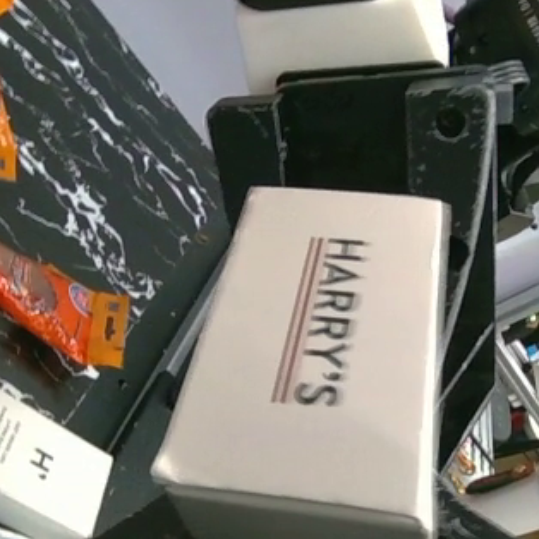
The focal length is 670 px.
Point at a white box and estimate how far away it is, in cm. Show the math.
Location: (297, 459)
Edges: (155, 461), (433, 472)
Span in pixels = sqrt((433 - 155)^2 + (472 - 461)^2) = 278 px
Real span ≈ 3.3 cm
Depth = focal length * real span / span in pixels = 670 * 3.3 / 278 = 8.0 cm
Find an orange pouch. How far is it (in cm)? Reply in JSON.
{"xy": [79, 321], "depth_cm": 46.1}
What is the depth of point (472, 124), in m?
0.17
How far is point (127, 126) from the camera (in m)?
0.65
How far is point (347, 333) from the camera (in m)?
0.09
